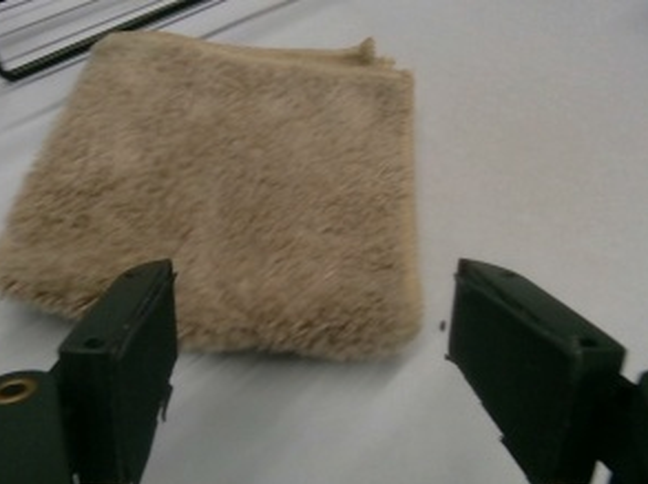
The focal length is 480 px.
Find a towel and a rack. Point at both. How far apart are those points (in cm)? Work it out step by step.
Towel: at (237, 200), depth: about 15.8 cm
Rack: at (69, 34), depth: about 22.3 cm
Offset in the image plane: about 12.0 cm
Depth offset = 22.3 - 15.8 = 6.5 cm
Total distance = sqrt(offset in the image plane^2 + depth offset^2) = sqrt(12.0^2 + 6.5^2) = 13.6 cm
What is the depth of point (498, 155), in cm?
20.0
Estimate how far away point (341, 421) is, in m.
0.14
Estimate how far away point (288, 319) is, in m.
0.14
